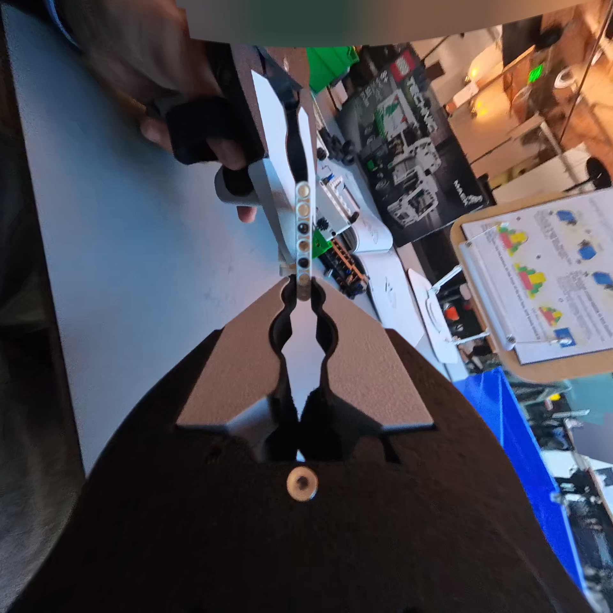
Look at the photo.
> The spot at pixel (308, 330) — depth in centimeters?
Approximately 26 centimeters.
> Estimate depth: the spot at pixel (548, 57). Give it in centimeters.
Approximately 468 centimeters.
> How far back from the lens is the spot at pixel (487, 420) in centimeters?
Approximately 30 centimeters.
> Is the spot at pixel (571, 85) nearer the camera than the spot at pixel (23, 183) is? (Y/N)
N.
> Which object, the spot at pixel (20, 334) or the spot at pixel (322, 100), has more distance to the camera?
The spot at pixel (322, 100).
